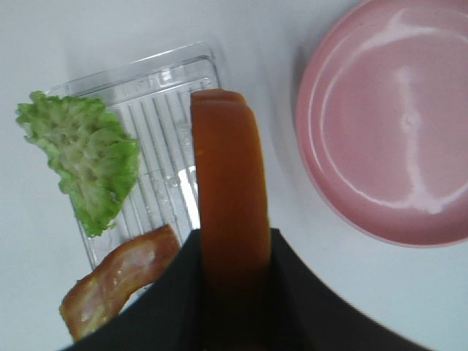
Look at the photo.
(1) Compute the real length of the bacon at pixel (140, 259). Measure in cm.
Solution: Around 11 cm.
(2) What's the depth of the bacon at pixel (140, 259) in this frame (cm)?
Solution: Around 32 cm.
